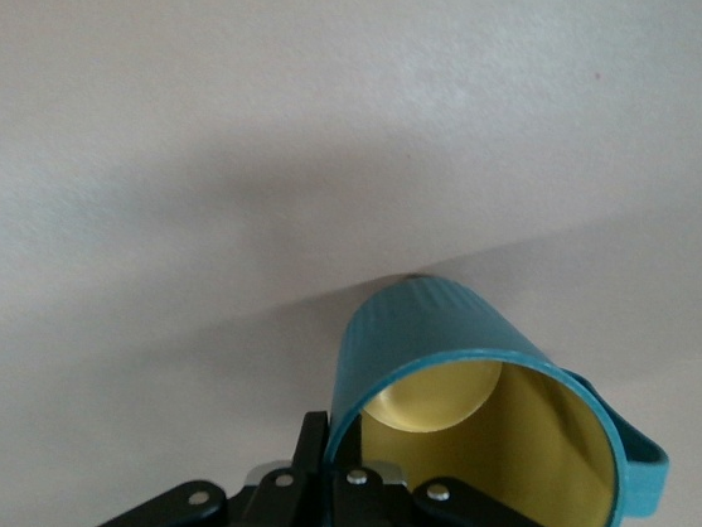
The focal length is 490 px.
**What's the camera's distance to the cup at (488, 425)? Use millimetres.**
Approximately 204 mm.

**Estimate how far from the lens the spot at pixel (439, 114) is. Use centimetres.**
Approximately 19.3 cm.

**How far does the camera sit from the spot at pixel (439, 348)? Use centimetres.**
Approximately 12.6 cm.

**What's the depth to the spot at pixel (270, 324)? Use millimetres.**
Approximately 222 mm.

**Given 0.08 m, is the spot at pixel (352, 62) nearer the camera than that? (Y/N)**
N.

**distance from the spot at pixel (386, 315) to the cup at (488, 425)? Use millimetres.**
Approximately 74 mm.

